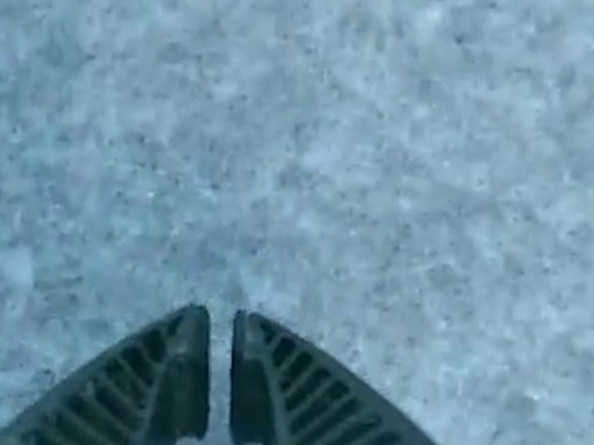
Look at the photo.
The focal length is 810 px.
Q1. Is the spot at pixel (364, 194) less than 0.1 m from the camera?
A. No
B. Yes
A1. A

Q2. What depth would a depth sensor at the camera report for the spot at pixel (13, 252)?
A. 0.049 m
B. 0.143 m
C. 0.070 m
D. 0.100 m
A2. B

Q3. Which sits further from the lens, the spot at pixel (399, 143) or the spot at pixel (346, 426)?
A. the spot at pixel (399, 143)
B. the spot at pixel (346, 426)
A3. A

Q4. Q: distance between the spot at pixel (399, 143) and the spot at pixel (136, 143)?
A. 0.046 m
B. 0.077 m
C. 0.213 m
D. 0.128 m
A4. A

